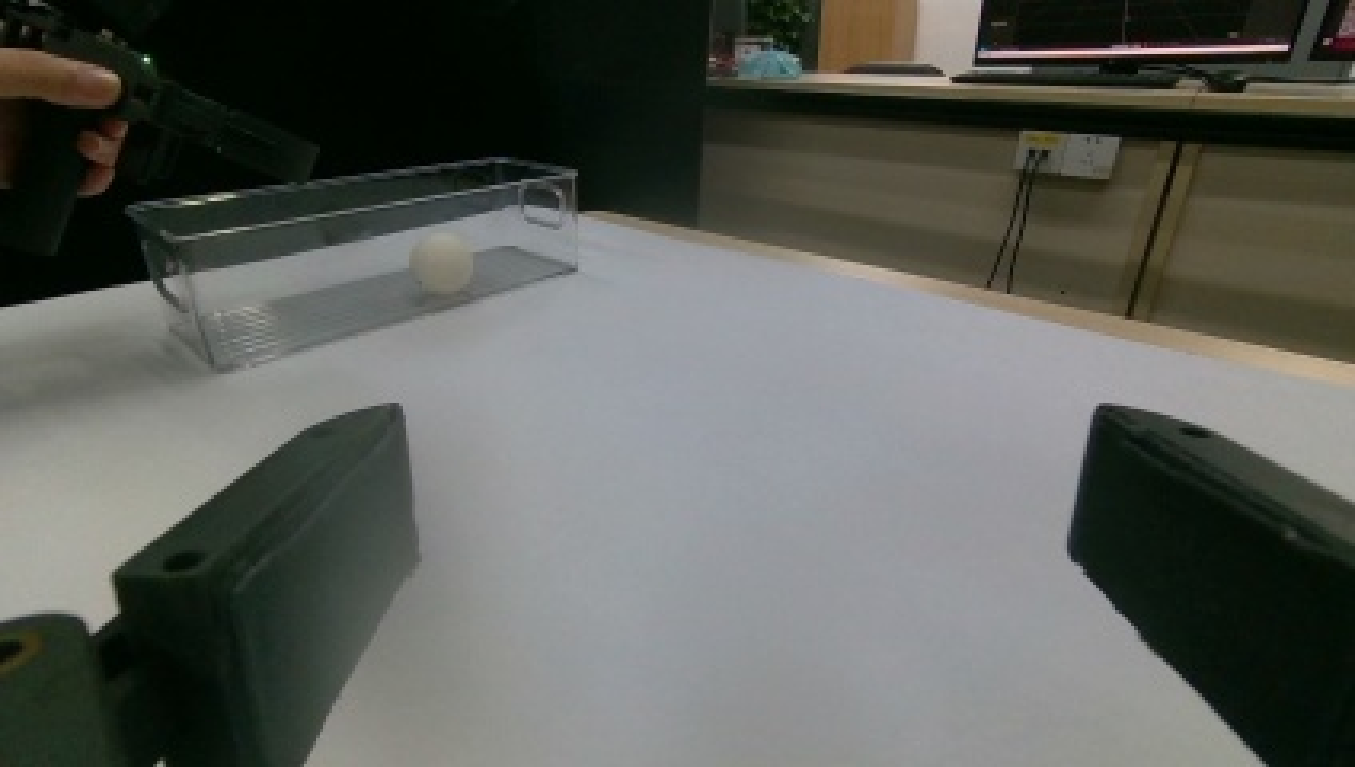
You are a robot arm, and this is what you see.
Width-wise, the white ball comes in at 38mm.
The distance between the lens and the white ball is 428mm.
